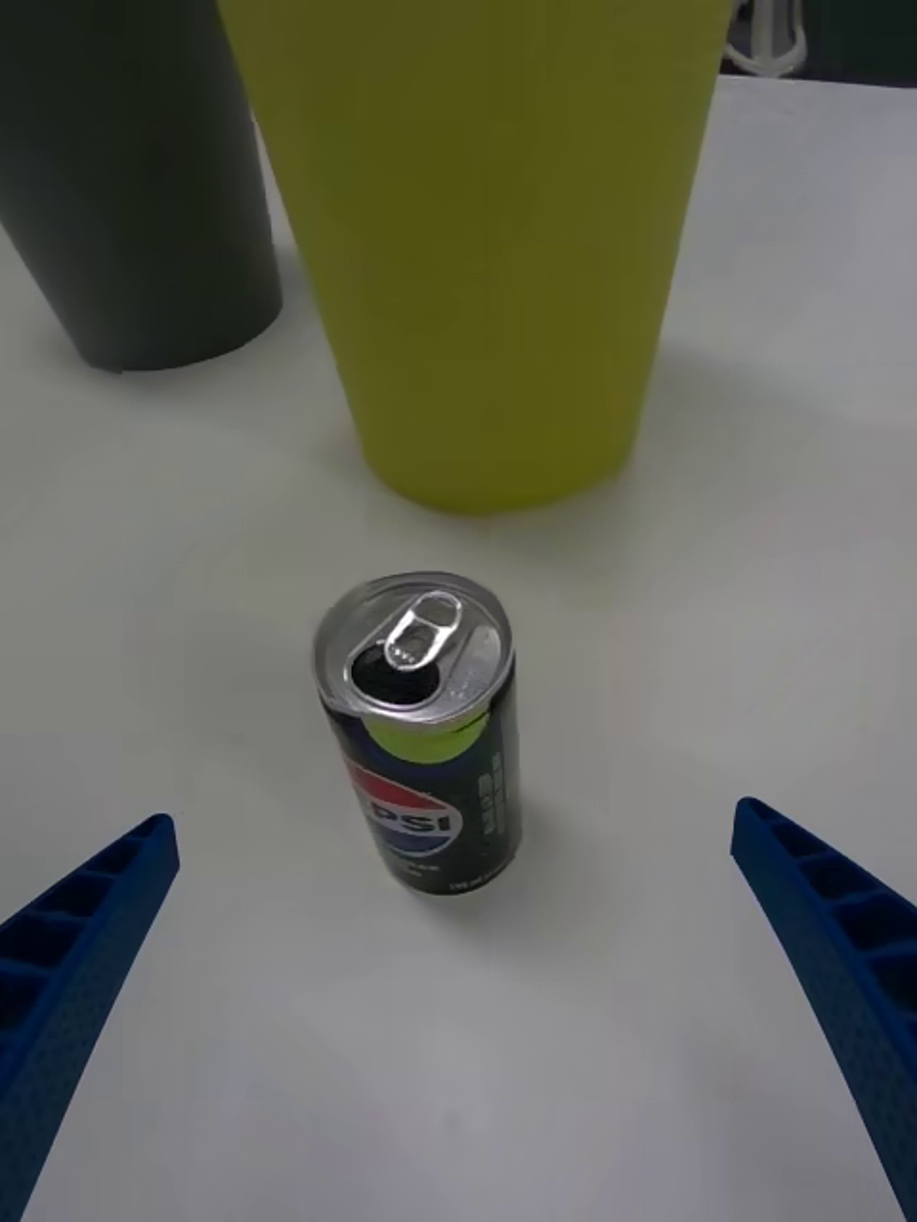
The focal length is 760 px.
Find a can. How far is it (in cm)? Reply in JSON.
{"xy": [419, 736], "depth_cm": 18.1}
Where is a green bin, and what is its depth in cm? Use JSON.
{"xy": [497, 249], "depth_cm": 26.9}
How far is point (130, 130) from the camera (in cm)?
40.1
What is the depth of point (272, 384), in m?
0.484
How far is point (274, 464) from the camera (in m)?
0.426
